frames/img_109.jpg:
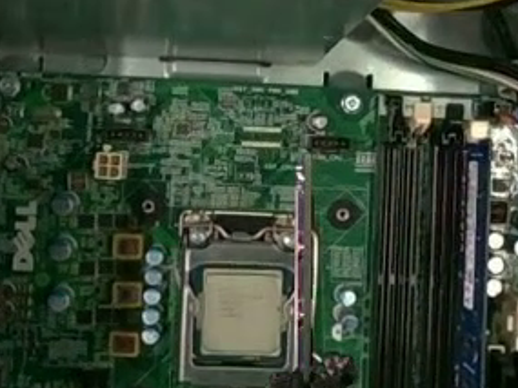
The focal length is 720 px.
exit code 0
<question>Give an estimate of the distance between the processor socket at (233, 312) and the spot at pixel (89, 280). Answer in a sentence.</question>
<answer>They're about 5.6 centimetres apart.</answer>
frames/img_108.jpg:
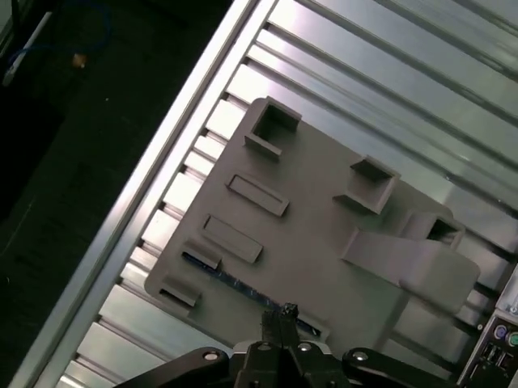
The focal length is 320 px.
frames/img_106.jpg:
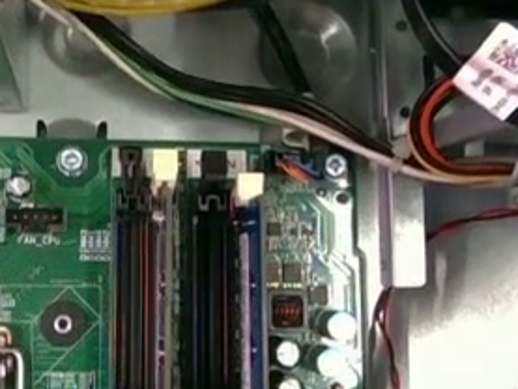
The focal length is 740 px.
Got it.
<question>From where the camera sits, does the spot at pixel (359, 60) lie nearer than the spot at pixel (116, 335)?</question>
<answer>no</answer>
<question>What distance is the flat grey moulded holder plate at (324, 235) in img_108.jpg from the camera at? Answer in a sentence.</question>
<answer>The camera is 29.2 centimetres from the flat grey moulded holder plate at (324, 235) in img_108.jpg.</answer>
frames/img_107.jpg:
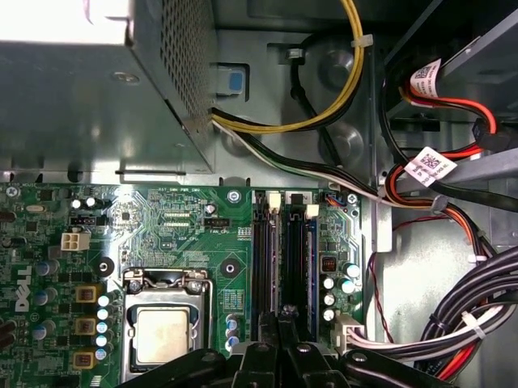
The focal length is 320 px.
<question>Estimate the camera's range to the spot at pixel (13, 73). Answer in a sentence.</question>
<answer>That's 6.7 centimetres.</answer>
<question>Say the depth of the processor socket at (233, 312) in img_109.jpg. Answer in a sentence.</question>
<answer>The camera is 27.7 centimetres from the processor socket at (233, 312) in img_109.jpg.</answer>
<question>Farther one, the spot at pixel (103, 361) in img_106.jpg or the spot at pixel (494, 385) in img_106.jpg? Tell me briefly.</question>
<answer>The spot at pixel (494, 385) in img_106.jpg, by depth.</answer>
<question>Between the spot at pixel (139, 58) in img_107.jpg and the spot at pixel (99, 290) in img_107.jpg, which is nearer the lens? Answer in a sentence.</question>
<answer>That's the spot at pixel (139, 58) in img_107.jpg.</answer>
